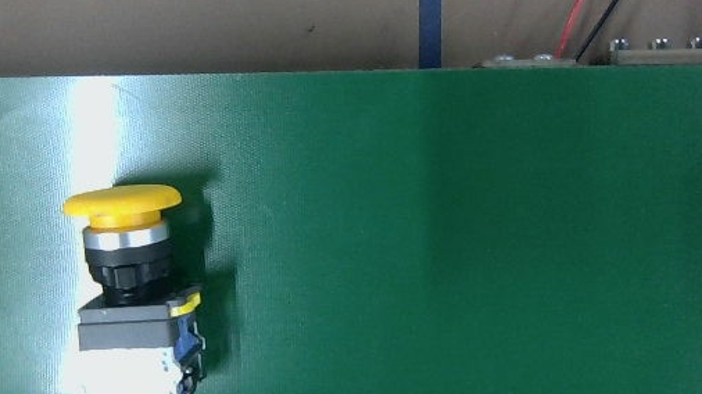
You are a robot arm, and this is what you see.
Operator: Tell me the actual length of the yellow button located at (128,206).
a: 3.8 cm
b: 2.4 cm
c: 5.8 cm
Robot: a
